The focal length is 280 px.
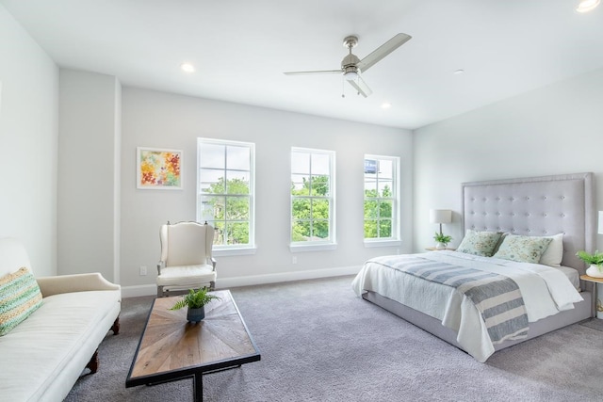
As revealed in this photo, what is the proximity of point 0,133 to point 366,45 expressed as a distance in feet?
10.9

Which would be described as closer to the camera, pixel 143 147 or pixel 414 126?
pixel 143 147

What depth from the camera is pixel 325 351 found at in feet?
8.03

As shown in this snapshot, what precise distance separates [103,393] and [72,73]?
11.4ft

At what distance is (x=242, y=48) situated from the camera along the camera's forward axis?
287 centimetres

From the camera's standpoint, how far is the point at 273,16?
238cm

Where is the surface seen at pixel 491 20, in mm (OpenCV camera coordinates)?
(1610, -1534, 2391)

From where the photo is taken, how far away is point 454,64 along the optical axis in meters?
3.14

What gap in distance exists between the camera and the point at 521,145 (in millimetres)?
3949

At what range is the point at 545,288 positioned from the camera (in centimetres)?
278

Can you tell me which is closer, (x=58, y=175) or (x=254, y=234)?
(x=58, y=175)

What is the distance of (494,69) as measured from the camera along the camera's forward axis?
10.6 ft

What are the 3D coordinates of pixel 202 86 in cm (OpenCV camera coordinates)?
(-133, -154, 377)

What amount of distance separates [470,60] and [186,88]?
11.5 ft

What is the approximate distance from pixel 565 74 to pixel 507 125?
0.86 meters

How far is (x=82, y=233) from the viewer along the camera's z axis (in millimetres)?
3365

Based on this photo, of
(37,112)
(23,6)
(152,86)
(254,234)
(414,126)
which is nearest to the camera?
(23,6)

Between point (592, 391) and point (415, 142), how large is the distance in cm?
461

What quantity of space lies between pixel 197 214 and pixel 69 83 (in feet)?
7.12

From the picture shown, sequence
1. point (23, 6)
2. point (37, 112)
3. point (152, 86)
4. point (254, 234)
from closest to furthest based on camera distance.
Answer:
point (23, 6)
point (37, 112)
point (152, 86)
point (254, 234)

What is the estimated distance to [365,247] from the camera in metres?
5.34

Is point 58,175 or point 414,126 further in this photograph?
point 414,126

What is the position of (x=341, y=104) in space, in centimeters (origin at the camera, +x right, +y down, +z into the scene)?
(63, -151, 443)
